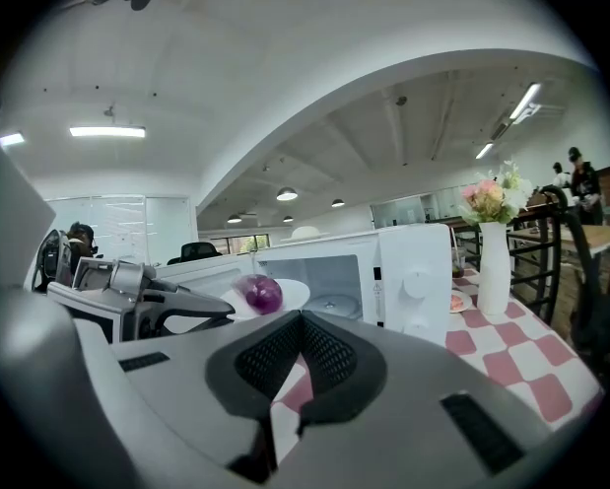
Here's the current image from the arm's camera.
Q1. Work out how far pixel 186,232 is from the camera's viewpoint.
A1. I'd say 8.6 ft.

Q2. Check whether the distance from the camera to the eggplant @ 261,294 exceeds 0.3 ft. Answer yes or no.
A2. yes

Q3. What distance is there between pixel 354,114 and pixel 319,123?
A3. The distance is about 2.2 ft.

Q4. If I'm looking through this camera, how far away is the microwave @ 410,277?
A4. Around 0.6 ft.

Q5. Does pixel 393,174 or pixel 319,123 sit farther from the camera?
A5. Pixel 393,174, it's more distant.

